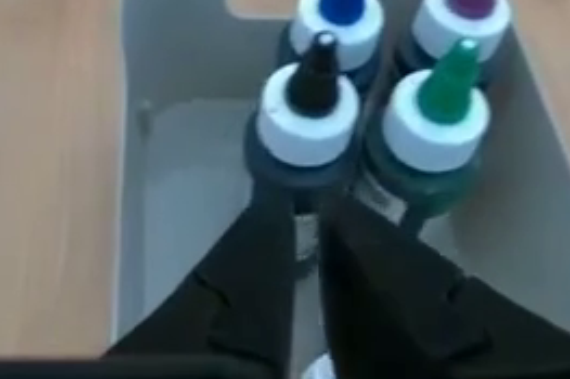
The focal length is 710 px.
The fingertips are 15.7 centimetres off the table.
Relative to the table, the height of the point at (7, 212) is 0.0 centimetres.
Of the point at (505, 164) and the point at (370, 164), the point at (370, 164) is higher.
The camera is 25.4 centimetres above the table.
